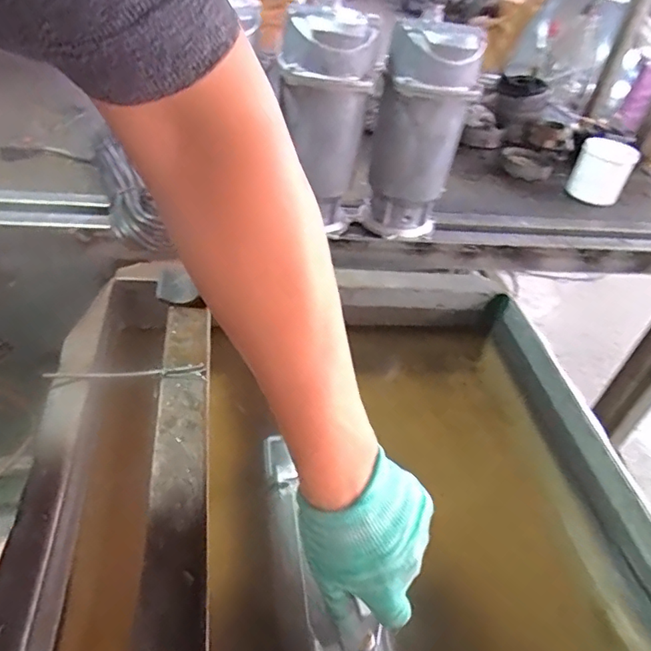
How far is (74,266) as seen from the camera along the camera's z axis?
2021mm

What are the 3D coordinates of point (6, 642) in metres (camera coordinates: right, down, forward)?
(-0.218, 0.218, 0.361)

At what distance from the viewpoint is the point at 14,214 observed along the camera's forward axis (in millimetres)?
763

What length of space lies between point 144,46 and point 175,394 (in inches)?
14.35

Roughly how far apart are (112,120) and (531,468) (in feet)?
2.03

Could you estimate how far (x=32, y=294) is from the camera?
196.2 centimetres

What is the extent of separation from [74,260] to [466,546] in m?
1.83

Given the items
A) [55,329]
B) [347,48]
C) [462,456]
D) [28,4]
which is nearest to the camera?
[28,4]

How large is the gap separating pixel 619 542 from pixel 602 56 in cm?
232.4

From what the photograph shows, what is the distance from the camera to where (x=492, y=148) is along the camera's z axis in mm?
1254

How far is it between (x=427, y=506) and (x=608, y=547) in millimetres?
307

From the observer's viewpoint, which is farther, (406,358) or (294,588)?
(406,358)

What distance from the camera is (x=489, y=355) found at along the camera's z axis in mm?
757

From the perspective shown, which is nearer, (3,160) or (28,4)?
(28,4)

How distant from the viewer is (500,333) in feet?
2.49

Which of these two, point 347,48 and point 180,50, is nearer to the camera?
point 180,50

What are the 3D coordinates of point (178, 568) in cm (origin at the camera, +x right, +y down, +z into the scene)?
(-11.6, 19.2, 41.4)

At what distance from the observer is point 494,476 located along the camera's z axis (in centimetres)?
70.5

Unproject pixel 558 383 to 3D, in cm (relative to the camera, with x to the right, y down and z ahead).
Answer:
(29.5, 7.4, 66.4)

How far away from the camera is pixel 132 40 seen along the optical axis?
0.24 m

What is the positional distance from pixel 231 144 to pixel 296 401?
6.13 inches

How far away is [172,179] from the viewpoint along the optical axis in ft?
0.99

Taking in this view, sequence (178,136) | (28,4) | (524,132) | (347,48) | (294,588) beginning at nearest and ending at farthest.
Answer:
(28,4), (178,136), (294,588), (347,48), (524,132)
